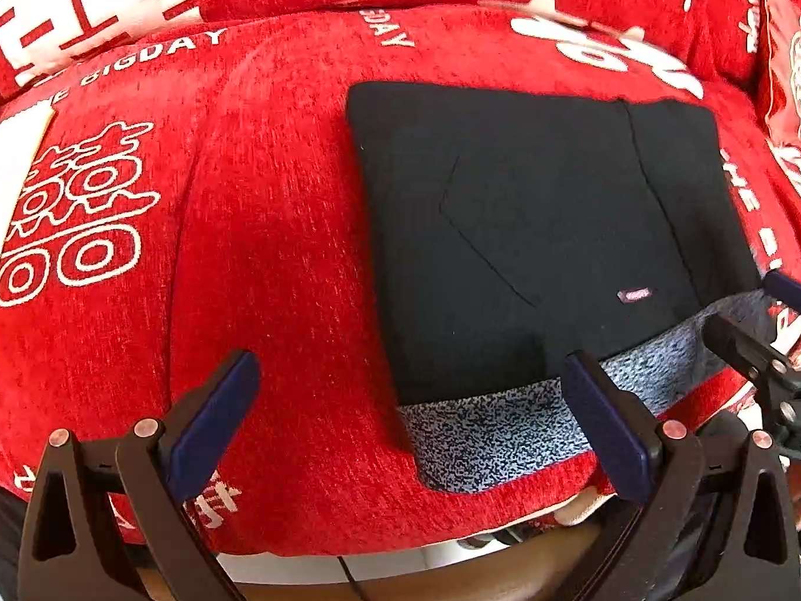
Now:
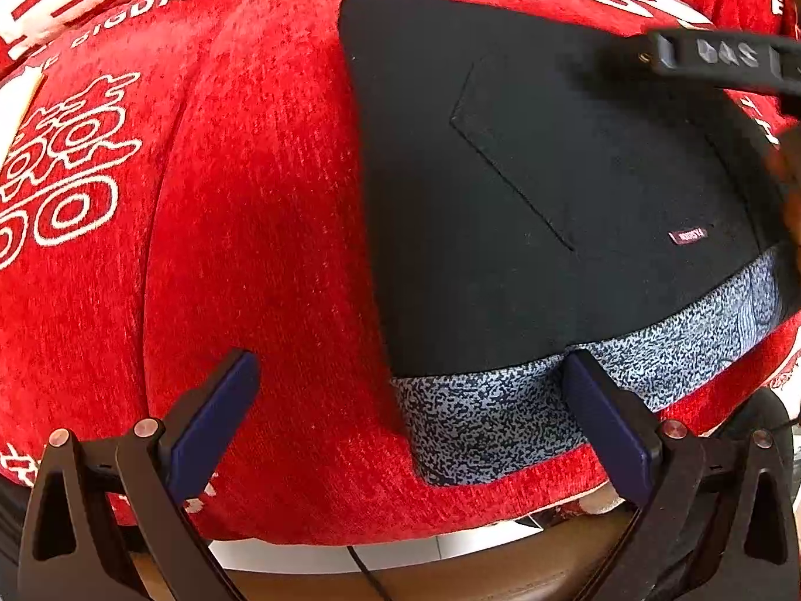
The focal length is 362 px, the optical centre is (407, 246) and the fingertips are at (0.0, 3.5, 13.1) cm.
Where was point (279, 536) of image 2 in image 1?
[289, 547]
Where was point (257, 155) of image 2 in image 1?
[274, 222]
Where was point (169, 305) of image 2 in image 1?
[194, 348]
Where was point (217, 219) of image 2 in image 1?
[239, 275]
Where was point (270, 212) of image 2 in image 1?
[289, 275]
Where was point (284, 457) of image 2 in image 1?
[296, 475]
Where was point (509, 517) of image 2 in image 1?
[490, 527]
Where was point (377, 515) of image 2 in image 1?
[378, 524]
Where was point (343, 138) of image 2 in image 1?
[348, 210]
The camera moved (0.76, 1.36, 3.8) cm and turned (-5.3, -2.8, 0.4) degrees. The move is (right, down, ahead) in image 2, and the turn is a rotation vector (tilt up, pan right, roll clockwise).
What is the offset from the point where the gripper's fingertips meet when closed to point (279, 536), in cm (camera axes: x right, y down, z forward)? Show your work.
In image 1: (289, 547)
Lens distortion: too large to triangulate
Estimated depth ~ 14.2 cm
Right of the camera ~ -7.0 cm
Down from the camera ~ 15.9 cm
From the fingertips = (right, down, depth) - fingertips = (-7.0, 15.9, 14.2) - (0.0, 3.5, 13.1) = (-7.0, 12.4, 1.1) cm
Between the fingers? no
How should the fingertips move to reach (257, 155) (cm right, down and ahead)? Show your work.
In image 1: (274, 222)
Lens distortion: too large to triangulate
Estimated depth ~ 18.0 cm
Right of the camera ~ -8.1 cm
Down from the camera ~ -4.9 cm
From the fingertips = (right, down, depth) - fingertips = (-8.1, -4.9, 18.0) - (0.0, 3.5, 13.1) = (-8.1, -8.4, 4.9) cm
Between the fingers? no
